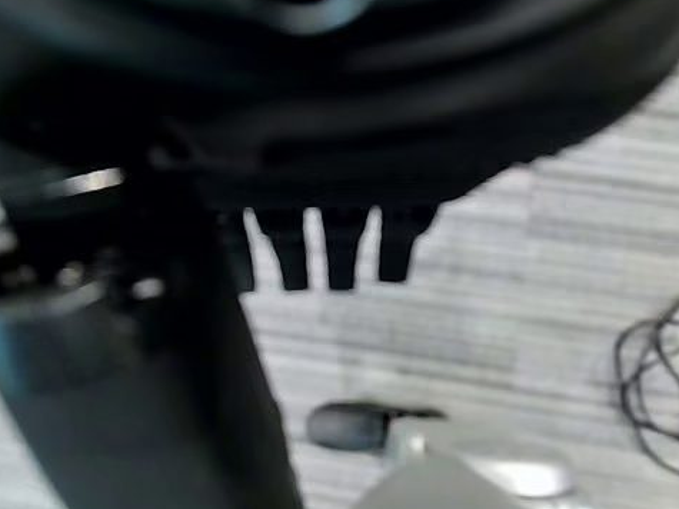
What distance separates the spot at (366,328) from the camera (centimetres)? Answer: About 60.8 cm.
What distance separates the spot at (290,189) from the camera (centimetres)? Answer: About 8.3 cm.
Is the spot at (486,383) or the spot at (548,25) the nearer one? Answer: The spot at (548,25).
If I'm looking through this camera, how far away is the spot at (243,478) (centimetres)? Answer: About 6.4 cm.
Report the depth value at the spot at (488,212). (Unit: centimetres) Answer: About 62.9 cm.
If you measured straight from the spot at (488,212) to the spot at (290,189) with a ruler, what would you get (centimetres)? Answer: About 59.1 cm.
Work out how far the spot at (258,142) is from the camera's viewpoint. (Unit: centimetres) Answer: About 6.9 cm.
